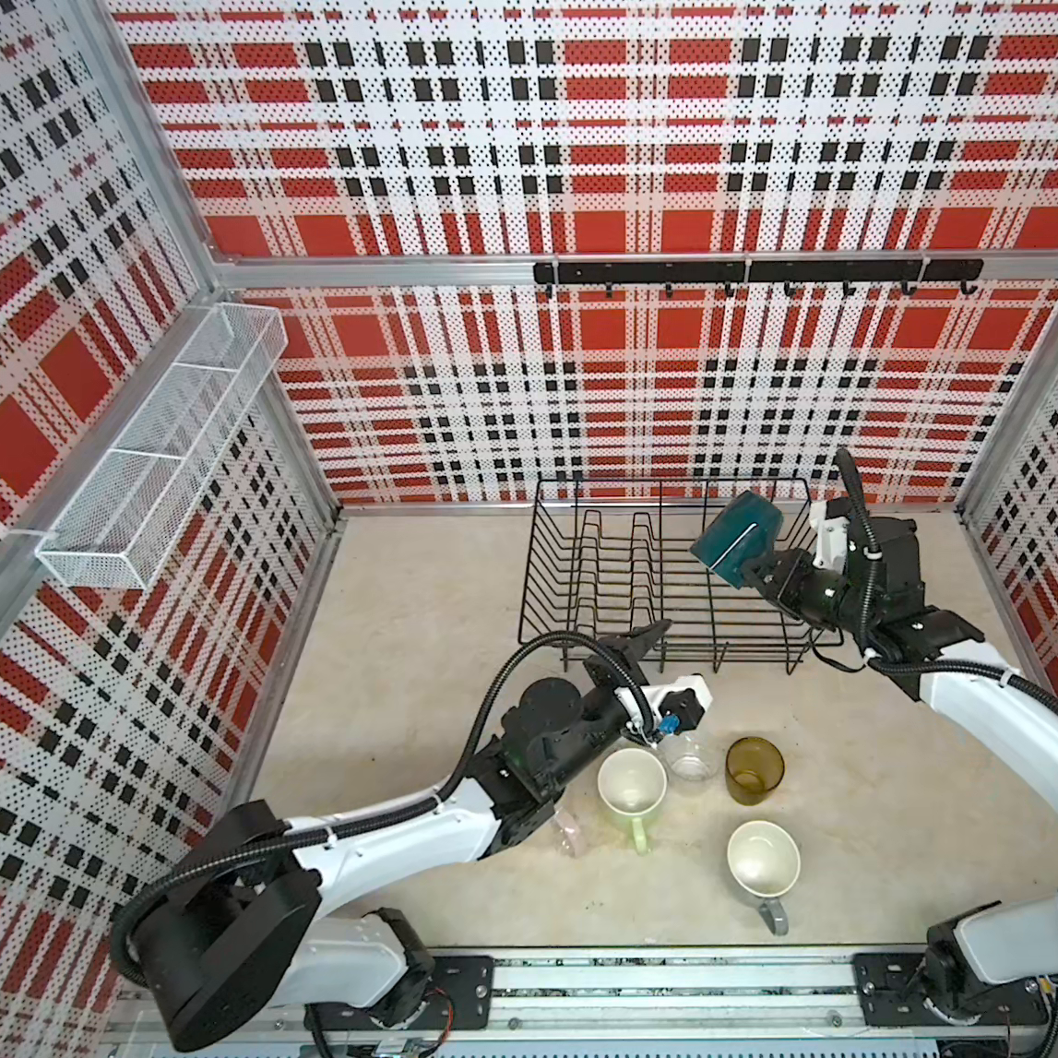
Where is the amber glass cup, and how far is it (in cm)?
(754, 767), 90.1 cm
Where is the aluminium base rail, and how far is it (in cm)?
(567, 1023), 74.6 cm
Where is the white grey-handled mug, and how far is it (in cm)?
(764, 859), 85.1 cm
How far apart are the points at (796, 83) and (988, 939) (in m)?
0.907
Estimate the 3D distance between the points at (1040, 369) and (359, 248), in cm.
99.8
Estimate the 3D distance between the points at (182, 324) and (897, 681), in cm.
93.7
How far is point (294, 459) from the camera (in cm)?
113.9
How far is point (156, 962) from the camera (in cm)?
43.1
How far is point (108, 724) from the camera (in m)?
0.745
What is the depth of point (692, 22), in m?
0.720
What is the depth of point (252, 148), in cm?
81.2
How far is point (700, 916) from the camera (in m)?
0.805
